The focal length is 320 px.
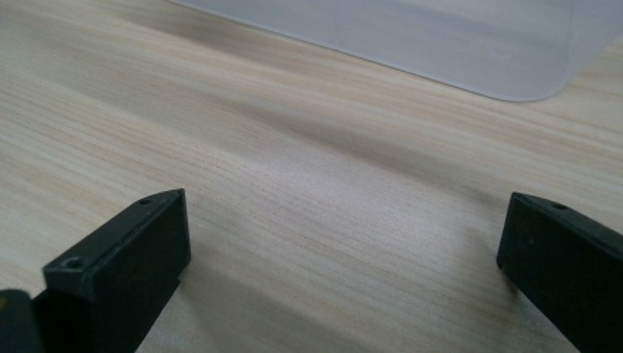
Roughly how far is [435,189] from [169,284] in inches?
3.37

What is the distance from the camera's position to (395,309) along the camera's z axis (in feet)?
0.302

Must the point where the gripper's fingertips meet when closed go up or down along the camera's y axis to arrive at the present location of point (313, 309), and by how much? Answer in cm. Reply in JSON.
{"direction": "down", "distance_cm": 3.2}

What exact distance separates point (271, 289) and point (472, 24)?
14.4cm

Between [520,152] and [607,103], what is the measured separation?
1.81 inches

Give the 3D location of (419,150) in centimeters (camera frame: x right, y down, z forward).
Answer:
(3.9, -0.9, 11.6)

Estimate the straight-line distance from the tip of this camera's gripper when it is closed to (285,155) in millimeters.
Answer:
23

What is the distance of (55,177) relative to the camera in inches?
4.41

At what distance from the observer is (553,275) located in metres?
0.068

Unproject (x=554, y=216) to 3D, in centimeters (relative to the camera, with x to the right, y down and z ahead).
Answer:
(5.2, 0.9, 6.8)

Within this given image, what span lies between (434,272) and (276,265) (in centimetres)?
4.8

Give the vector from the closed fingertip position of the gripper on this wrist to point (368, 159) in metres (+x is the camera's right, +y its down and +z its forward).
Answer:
(0.012, -0.012, 0.002)

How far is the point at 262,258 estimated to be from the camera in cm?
9.9

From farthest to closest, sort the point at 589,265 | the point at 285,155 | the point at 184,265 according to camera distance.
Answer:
the point at 285,155 → the point at 184,265 → the point at 589,265

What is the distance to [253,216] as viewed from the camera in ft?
0.344

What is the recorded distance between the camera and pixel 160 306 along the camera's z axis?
70mm

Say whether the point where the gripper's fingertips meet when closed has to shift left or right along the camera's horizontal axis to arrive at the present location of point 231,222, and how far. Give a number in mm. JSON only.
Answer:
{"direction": "left", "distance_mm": 35}

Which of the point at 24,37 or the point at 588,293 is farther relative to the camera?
the point at 24,37

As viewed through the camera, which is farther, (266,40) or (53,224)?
(266,40)

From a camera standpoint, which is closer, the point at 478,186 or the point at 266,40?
the point at 478,186

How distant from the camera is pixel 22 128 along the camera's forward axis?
0.121m

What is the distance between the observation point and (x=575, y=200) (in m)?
0.107

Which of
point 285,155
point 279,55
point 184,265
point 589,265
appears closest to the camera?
point 589,265

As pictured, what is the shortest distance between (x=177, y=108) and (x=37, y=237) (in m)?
0.063

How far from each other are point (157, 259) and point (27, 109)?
0.107m

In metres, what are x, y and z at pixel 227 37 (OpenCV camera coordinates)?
(-0.038, -0.062, 0.142)

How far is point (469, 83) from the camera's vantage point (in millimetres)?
130
